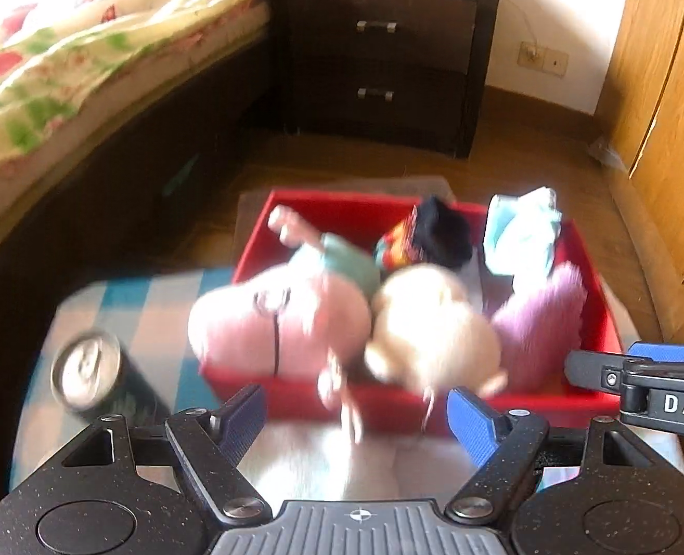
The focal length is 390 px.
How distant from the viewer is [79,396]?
180 mm

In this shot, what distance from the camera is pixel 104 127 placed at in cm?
46.7

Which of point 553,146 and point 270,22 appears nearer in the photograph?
point 270,22

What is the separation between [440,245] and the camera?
0.278m

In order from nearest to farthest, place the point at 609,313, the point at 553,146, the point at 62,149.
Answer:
the point at 609,313
the point at 62,149
the point at 553,146

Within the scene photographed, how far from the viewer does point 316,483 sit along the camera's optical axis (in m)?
0.188

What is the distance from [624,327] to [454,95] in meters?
0.750

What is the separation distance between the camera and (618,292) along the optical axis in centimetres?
68.5

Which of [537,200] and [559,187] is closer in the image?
[537,200]

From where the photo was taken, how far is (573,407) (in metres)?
0.196

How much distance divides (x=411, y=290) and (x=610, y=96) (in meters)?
1.201

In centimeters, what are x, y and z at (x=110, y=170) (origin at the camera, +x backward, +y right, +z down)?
(-50.2, -35.2, -16.8)

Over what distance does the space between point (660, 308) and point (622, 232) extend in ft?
0.932

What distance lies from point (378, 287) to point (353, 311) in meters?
0.062

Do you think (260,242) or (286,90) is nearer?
(260,242)

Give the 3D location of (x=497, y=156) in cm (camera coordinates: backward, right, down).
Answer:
(-102.1, 44.1, -35.5)

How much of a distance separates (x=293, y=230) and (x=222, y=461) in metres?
0.182

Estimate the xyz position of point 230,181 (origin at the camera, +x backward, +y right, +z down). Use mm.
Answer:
(-936, -280, -243)

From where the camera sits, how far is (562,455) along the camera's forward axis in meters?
0.077

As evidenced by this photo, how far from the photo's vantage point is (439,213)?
0.969 ft

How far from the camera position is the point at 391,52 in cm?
82.5

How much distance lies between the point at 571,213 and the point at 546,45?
618 millimetres

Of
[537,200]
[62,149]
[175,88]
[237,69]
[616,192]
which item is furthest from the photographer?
[616,192]
